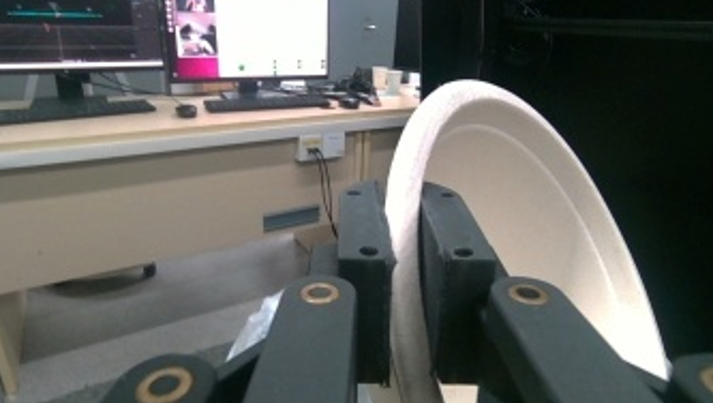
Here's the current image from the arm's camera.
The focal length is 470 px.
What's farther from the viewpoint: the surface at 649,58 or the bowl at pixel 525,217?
surface at 649,58
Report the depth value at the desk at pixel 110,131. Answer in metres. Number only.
1.29
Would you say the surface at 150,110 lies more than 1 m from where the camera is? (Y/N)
Y
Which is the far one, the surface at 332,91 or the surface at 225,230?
surface at 332,91
